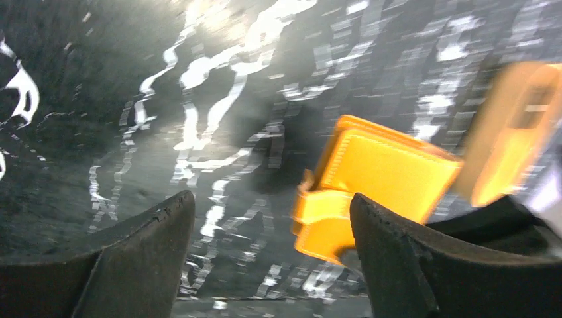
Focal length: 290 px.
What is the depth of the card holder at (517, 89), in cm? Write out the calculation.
True span ≈ 18.4 cm
Opposite edges: (472, 204), (545, 63)
Span in pixels = √((545 - 472)² + (204 - 63)²) = 159 px
Depth = focal length · true span / span in pixels = 290 · 18.4 / 159 = 33.6 cm
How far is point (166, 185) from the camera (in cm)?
20.9
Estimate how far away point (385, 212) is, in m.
0.110
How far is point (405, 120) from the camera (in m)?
0.310
